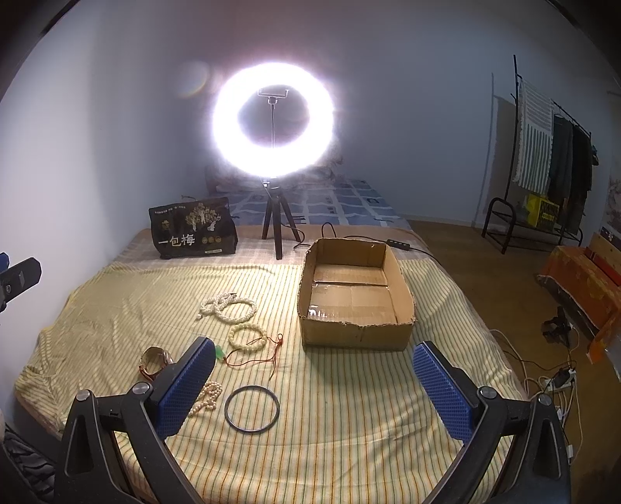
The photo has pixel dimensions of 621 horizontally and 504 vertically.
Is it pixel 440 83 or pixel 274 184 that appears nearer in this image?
pixel 274 184

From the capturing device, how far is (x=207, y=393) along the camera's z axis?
0.268 metres

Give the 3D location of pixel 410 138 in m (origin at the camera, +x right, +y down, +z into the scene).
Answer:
(0.759, -1.024, 1.544)

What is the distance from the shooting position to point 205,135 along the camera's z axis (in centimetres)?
113.0

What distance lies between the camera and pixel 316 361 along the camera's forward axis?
32.5cm

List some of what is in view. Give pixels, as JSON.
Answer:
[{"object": "clothes rack", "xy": [516, 129]}, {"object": "dark bangle", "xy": [251, 408]}, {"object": "bead bracelet", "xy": [247, 335]}]

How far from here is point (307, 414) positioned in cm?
25.2

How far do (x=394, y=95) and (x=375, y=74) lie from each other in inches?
8.48

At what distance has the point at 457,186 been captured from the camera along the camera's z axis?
1720mm

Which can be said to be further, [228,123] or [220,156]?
[220,156]

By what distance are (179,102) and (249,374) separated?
1.184 m

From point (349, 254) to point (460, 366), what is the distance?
334 millimetres

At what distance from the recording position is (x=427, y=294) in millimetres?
449

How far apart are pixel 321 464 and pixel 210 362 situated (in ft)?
0.671

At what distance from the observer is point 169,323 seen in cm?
37.0

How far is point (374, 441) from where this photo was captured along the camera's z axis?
0.709 ft

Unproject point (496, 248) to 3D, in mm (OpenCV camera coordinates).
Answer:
(1490, -170, 1503)
